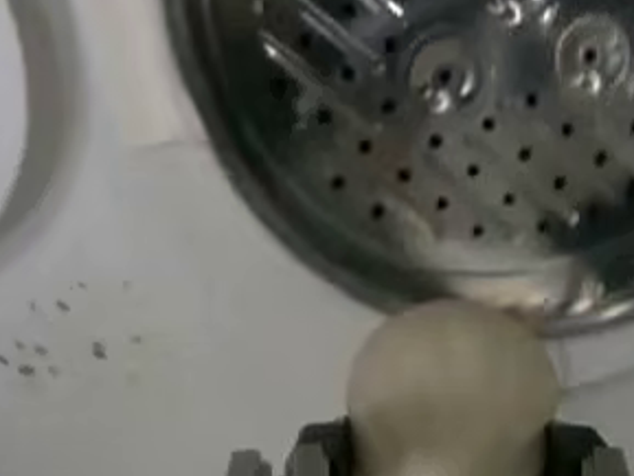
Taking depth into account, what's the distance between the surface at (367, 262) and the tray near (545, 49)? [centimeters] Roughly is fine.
13 cm
